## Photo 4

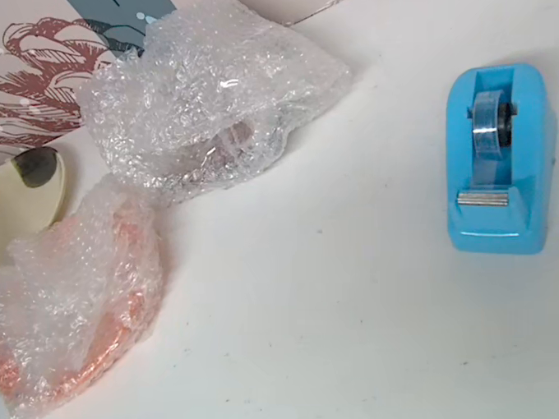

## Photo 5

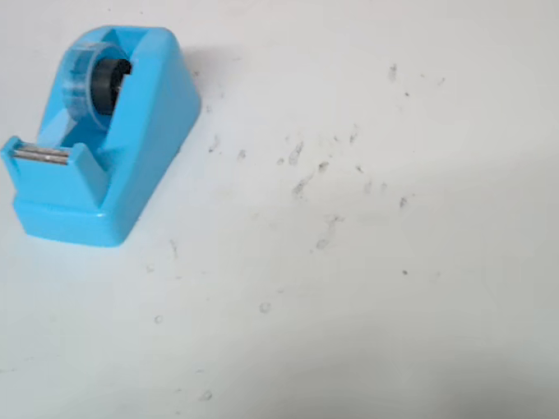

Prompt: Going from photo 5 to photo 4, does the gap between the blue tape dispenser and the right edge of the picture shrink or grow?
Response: shrink

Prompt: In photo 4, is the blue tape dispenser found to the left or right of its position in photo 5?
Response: right

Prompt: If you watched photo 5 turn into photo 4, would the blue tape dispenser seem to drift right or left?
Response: right

